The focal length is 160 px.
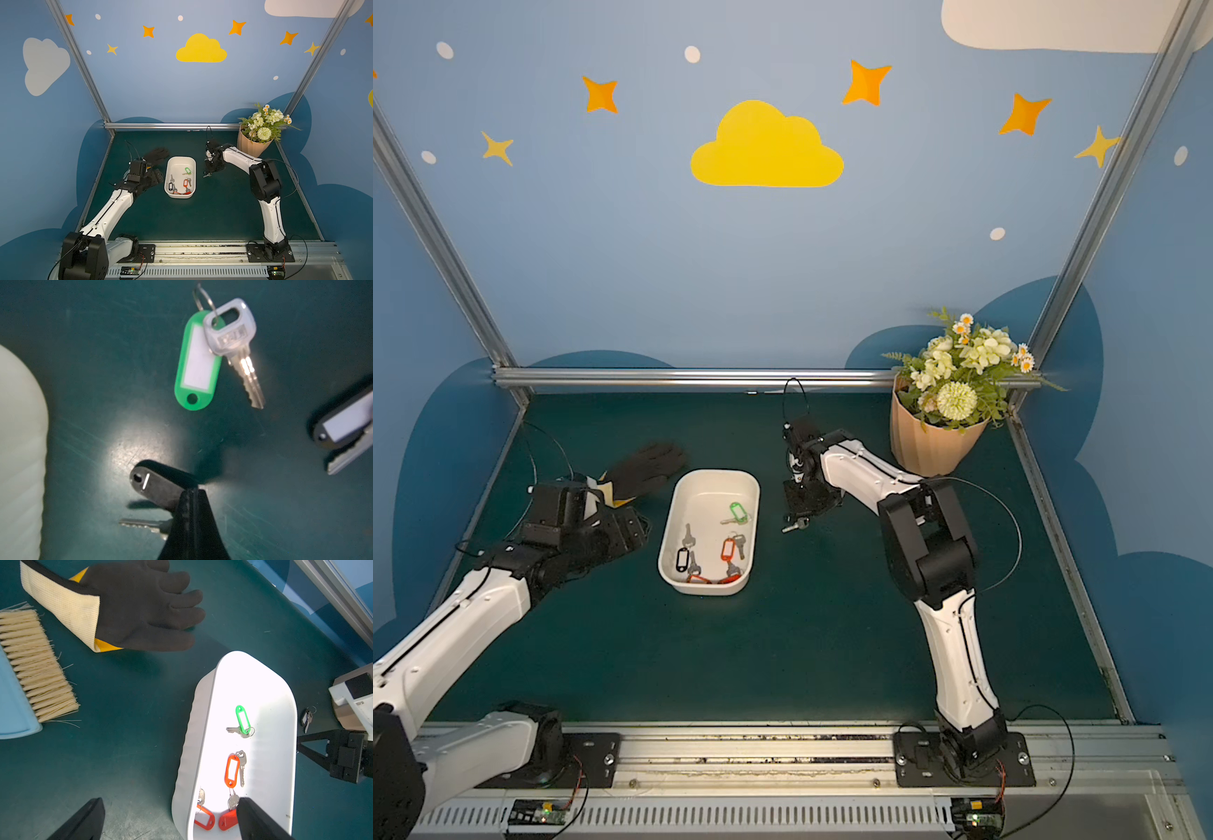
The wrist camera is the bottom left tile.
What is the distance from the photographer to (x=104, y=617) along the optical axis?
0.569 ft

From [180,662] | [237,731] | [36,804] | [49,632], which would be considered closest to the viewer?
[36,804]

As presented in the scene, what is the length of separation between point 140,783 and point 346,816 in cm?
53.8

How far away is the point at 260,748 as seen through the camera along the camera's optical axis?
26.7cm

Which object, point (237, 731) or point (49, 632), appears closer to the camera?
point (49, 632)

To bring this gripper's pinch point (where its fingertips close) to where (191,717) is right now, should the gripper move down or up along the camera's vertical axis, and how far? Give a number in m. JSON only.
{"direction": "up", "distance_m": 0.033}

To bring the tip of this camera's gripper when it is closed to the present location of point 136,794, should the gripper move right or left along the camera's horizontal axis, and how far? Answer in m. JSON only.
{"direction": "left", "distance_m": 0.051}

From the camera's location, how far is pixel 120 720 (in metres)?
0.181

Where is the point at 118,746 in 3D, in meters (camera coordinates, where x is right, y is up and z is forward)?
(-0.081, -0.052, 0.176)

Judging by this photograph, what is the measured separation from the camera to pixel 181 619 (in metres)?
0.225

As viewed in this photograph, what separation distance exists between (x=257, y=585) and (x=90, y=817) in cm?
45.0

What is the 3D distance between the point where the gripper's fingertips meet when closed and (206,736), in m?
0.074

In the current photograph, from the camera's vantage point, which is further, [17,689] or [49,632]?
[49,632]

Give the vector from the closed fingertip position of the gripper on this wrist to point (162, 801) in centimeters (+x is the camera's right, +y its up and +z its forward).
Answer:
(-2.1, -6.6, 10.0)

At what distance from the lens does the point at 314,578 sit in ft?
1.134

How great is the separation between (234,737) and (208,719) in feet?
0.402

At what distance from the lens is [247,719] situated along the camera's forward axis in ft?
0.903

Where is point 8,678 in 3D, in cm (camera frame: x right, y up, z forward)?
(-16.6, 1.9, 13.0)

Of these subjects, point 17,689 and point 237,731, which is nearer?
point 17,689

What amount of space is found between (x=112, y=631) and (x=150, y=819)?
0.211m

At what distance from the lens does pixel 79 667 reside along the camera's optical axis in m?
0.168

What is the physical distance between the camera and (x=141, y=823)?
0.175 meters

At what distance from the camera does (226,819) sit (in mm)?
228

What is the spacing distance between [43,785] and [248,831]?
0.595ft

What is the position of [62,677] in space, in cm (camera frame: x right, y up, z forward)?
(-13.1, 2.2, 15.5)

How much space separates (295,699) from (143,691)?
13.61 inches

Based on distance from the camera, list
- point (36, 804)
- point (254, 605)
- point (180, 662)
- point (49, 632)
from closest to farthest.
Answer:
1. point (36, 804)
2. point (49, 632)
3. point (180, 662)
4. point (254, 605)
